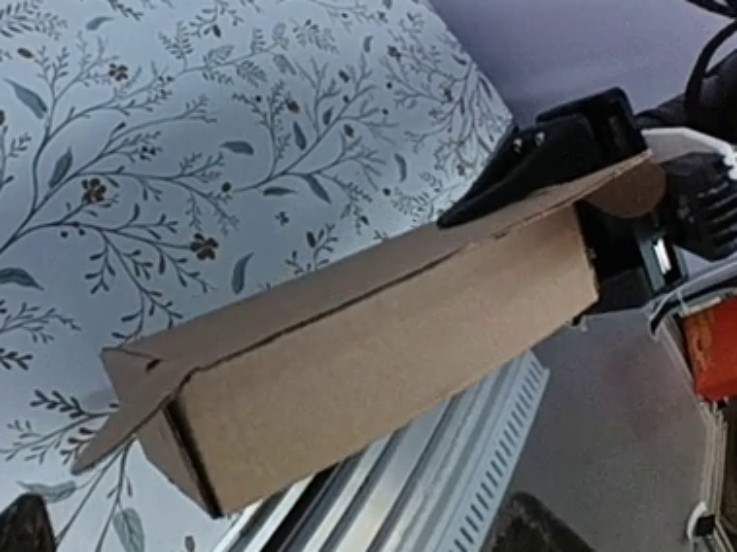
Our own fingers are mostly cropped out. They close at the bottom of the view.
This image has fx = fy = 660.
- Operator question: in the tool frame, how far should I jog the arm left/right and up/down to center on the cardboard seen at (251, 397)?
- 0.007m to the left and 0.046m down
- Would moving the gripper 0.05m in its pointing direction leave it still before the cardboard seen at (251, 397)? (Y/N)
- Y
